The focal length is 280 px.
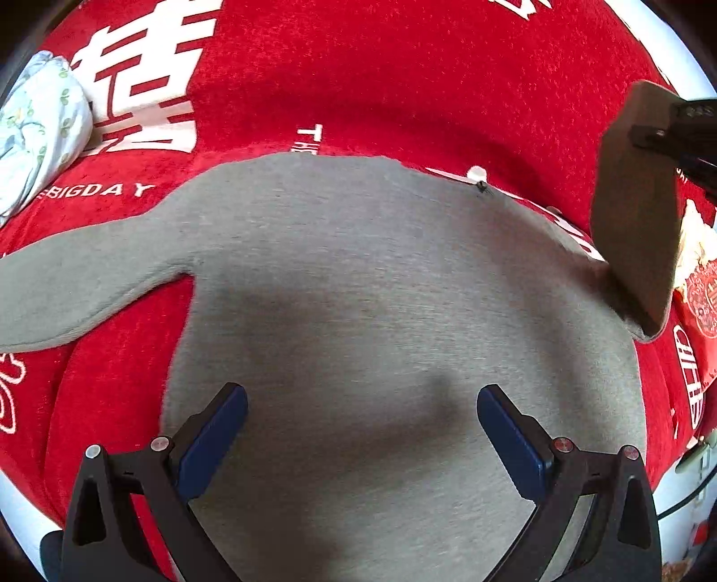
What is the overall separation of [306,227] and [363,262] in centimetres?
4.9

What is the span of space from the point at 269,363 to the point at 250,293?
0.137ft

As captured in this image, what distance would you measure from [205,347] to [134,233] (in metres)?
0.16

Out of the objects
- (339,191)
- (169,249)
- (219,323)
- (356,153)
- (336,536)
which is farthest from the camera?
(356,153)

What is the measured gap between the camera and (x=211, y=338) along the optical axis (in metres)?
0.12

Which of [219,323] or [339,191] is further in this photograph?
[339,191]

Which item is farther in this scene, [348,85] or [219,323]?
[348,85]

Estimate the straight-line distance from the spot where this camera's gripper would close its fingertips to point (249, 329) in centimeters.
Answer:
6.1

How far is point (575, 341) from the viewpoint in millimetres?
185

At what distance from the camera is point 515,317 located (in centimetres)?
18.2

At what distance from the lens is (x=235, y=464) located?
3.90 inches

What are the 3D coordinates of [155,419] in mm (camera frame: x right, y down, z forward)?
(-104, 57, 103)

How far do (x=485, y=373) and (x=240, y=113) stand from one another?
1.323ft

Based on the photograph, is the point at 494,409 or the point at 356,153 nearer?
the point at 494,409

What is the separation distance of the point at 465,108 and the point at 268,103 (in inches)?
9.94

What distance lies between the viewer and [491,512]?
10.5 cm

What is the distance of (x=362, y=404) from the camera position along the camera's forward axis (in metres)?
0.13

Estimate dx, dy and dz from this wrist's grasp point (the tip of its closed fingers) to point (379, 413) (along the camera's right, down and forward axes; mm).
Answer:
(9, 17, -5)

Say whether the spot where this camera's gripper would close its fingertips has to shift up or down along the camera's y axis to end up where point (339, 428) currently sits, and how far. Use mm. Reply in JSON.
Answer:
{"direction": "down", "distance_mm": 22}

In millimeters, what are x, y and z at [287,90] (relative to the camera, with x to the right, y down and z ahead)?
(-92, -268, 258)

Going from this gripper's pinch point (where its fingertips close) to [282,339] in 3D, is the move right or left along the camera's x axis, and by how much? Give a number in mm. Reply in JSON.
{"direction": "left", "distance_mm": 39}

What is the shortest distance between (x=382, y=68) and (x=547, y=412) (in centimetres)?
37.9

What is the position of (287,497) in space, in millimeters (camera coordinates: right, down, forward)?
(-32, 84, 96)

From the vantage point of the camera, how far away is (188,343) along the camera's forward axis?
0.12 m

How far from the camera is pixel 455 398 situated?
0.453 ft

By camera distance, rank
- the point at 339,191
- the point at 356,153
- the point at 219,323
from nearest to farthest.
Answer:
the point at 219,323 < the point at 339,191 < the point at 356,153

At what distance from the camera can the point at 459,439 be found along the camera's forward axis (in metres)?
0.13
